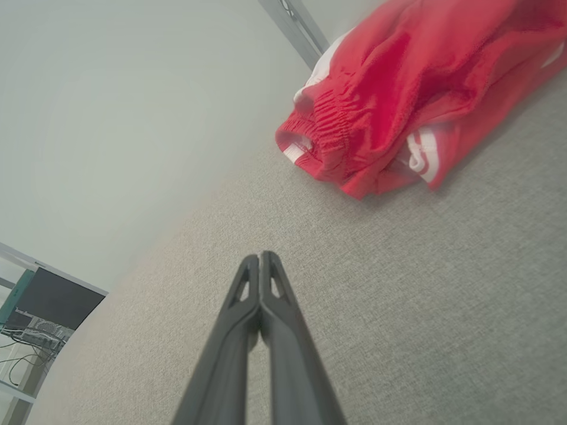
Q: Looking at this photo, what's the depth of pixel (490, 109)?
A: 17.3 cm
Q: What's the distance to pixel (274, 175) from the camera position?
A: 31.5 cm
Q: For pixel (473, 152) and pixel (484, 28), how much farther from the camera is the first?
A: 3.0 cm
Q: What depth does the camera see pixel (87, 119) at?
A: 62.4 cm
